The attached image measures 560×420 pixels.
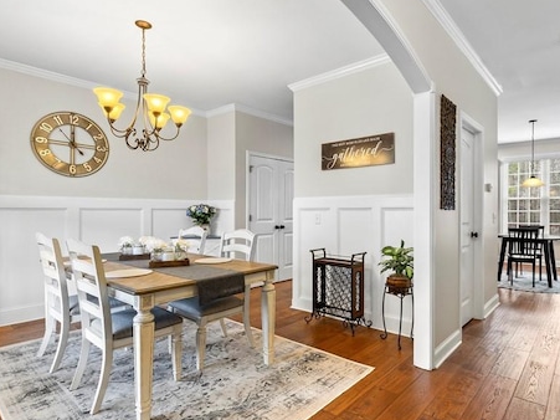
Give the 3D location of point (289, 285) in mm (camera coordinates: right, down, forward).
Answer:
(183, 1145, 5178)

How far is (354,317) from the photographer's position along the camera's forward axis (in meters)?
3.13

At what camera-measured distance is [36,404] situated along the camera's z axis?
7.24 feet

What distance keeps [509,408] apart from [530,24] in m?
2.87

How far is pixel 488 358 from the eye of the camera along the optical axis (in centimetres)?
245

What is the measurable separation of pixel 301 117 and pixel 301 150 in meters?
0.40

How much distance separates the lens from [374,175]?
10.8 ft

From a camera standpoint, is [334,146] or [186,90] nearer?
[334,146]

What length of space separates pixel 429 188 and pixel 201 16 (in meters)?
2.16

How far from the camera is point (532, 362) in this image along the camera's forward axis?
2344 millimetres

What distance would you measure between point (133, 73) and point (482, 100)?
381cm

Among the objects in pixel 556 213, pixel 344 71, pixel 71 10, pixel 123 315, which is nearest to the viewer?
pixel 123 315

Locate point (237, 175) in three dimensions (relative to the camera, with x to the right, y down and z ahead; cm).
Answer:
(-57, -49, 500)

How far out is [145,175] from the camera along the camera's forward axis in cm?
484

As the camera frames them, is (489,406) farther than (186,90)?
No

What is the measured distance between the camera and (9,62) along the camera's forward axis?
387 centimetres

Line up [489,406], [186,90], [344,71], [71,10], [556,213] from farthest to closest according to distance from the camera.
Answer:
1. [556,213]
2. [186,90]
3. [344,71]
4. [71,10]
5. [489,406]

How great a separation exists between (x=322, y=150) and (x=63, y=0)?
2421 millimetres

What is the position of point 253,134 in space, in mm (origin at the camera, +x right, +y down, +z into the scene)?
(-353, -1124, 5216)

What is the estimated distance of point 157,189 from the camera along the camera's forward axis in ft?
16.2

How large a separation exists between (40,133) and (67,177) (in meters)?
0.51

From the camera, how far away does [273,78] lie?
392cm

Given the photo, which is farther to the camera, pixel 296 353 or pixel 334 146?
pixel 334 146
